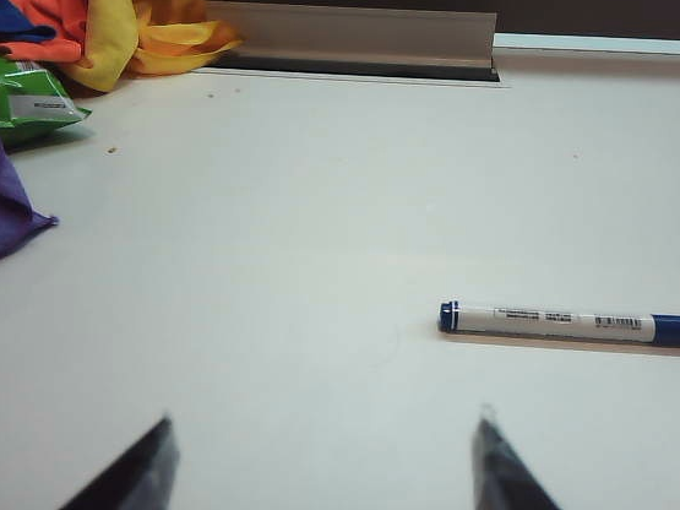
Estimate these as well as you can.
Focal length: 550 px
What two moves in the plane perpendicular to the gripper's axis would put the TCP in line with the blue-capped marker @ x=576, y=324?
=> 11.4 centimeters right, then 11.5 centimeters down
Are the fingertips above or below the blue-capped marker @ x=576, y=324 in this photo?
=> below
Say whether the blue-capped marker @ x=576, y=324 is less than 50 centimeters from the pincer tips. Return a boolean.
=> true
